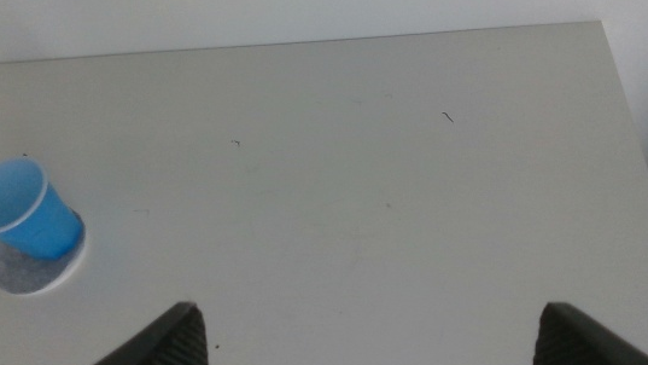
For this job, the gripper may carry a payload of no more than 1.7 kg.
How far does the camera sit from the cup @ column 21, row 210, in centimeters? 44.8 cm
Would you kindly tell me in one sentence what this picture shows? It shows a mostly empty light grey surface with a blue cup on a round grey item at the left and two dark gripper fingers at the bottom.
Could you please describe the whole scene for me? A blue cup stands on a round grey item with a pale rim at the left edge of a plain, light grey surface. The rest of the surface is mostly bare, with a few small dark marks or specks. Two dark gripper fingers show at the bottom of the view, and a pale area lies beyond the surface's far edge.
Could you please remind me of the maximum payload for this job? No more than 1.7 kg.
